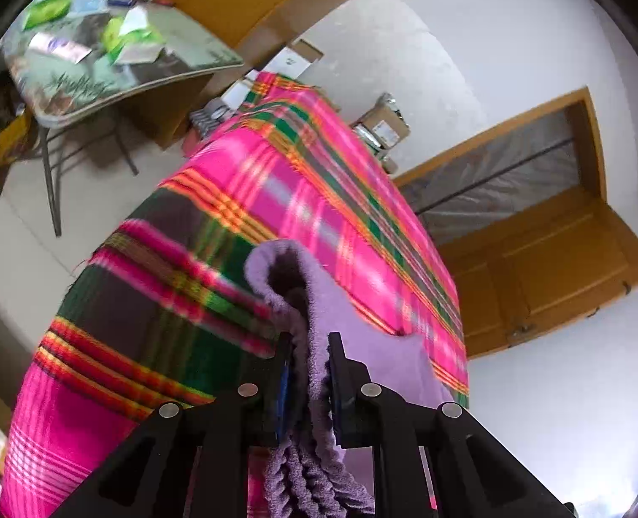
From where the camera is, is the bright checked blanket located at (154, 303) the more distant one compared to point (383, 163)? no
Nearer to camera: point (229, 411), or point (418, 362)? point (229, 411)
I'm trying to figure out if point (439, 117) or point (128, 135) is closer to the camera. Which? point (128, 135)
